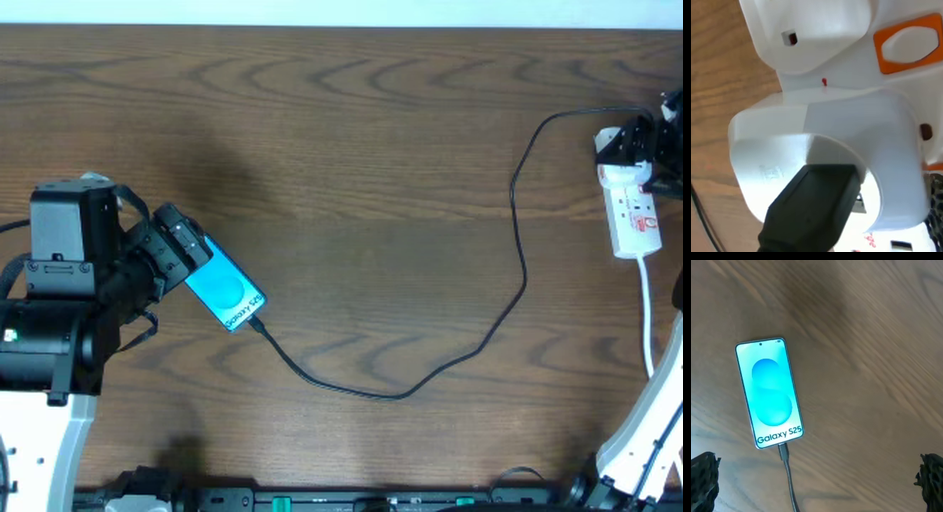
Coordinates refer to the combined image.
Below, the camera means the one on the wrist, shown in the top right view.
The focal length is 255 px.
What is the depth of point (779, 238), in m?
0.05
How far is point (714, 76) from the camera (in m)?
0.16
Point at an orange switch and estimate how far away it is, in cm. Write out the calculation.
Pixel: (912, 44)
Endpoints: (905, 21), (916, 66)
Size in the image = √((916 - 905)² + (66 - 21)²) = 46 px
Real size ≈ 1.5 cm
Distance from the camera = focal length · real size / size in the image = 255 · 1.5 / 46 = 8.3 cm
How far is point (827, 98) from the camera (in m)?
0.08
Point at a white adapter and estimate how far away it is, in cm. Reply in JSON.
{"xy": [837, 150], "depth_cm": 6.9}
